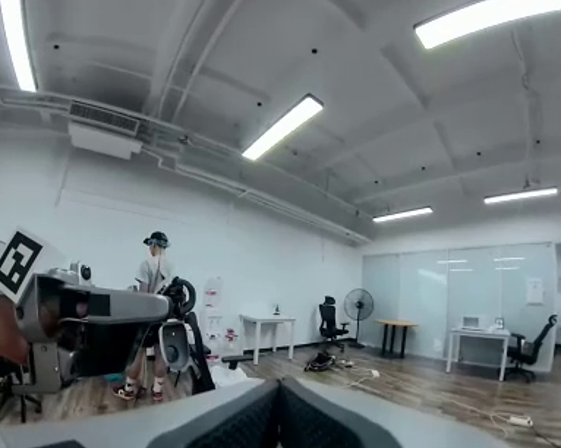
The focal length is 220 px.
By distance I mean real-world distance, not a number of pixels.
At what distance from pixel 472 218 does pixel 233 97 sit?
16.272 ft

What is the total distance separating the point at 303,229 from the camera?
4.844 m

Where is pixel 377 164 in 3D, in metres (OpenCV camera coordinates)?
(1.863, -1.204, 4.184)

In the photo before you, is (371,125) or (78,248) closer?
(78,248)

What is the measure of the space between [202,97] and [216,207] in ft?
5.619

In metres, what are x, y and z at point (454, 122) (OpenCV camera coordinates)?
(2.534, -1.630, 2.765)

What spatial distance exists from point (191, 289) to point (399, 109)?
11.231 feet

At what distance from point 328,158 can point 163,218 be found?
301.9cm

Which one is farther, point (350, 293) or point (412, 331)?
point (350, 293)

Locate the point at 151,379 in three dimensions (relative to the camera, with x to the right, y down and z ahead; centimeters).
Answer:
(-155.4, 176.4, 196.0)

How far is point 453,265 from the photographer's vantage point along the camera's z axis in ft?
12.753

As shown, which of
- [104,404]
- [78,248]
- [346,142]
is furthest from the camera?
[346,142]

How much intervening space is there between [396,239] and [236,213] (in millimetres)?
3895

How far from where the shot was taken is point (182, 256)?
126.21 inches

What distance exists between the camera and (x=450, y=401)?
65.18 inches

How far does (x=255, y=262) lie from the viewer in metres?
3.939

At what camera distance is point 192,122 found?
3.368 metres

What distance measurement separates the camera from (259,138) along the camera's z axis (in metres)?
2.448

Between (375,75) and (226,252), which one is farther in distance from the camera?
(226,252)

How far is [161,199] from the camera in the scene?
127.69 inches

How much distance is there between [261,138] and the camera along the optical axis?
2.446 metres

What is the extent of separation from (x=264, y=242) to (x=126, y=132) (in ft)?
9.204

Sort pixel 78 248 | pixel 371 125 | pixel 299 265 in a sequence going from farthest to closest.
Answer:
pixel 299 265 → pixel 371 125 → pixel 78 248
